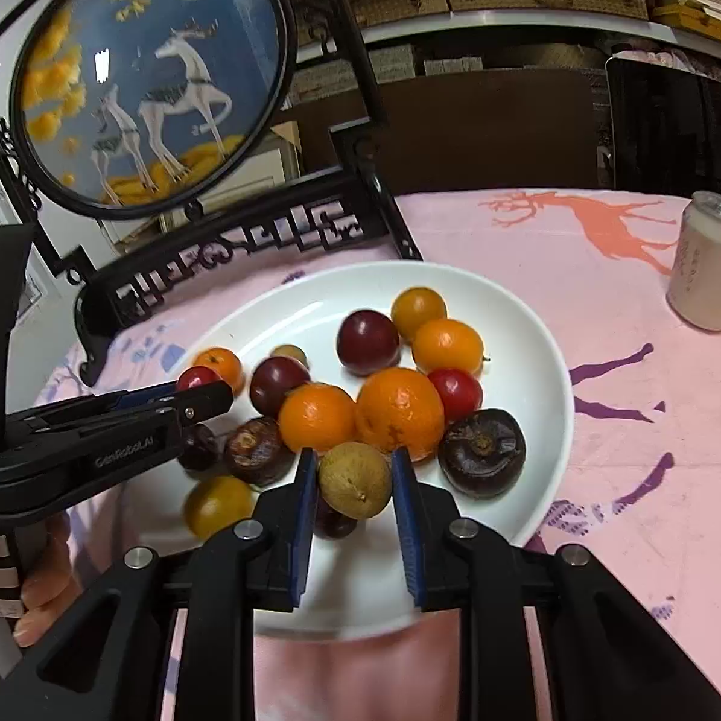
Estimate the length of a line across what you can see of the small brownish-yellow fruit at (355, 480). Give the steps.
Real size ≈ 2.6 cm
Endpoints: (355, 441), (355, 519)
Apparent size = 519 - 441 = 78 px
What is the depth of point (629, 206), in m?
0.32
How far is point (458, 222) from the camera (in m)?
0.36
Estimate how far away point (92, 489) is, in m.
0.10
